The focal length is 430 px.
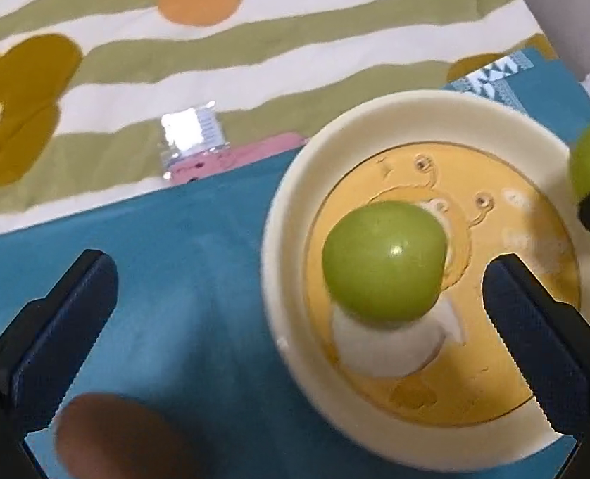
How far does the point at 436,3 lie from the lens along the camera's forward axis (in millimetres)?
548

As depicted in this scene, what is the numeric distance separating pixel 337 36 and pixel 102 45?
31.8 cm

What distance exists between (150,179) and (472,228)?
1.069 feet

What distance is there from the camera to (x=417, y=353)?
0.668ft

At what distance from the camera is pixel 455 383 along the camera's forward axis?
19.8cm

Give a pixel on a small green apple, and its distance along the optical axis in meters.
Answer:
[385, 264], 0.179 meters

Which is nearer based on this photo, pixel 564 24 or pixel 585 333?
pixel 585 333

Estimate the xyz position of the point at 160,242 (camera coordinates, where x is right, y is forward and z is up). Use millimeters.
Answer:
(-71, 224, -3)

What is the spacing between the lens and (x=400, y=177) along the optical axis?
238mm

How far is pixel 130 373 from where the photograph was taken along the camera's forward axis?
196 millimetres

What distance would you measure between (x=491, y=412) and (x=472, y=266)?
0.081m

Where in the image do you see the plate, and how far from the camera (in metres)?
(447, 432), 0.182 metres

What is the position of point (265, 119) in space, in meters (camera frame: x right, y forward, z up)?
(-0.034, 0.482, 0.136)

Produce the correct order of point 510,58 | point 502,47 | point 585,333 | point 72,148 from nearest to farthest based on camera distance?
point 585,333
point 510,58
point 72,148
point 502,47

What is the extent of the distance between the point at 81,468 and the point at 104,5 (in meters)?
0.588

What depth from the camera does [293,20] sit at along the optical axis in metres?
0.537

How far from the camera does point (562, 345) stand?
74 mm

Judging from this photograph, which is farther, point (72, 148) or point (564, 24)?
point (564, 24)

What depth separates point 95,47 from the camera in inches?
19.04
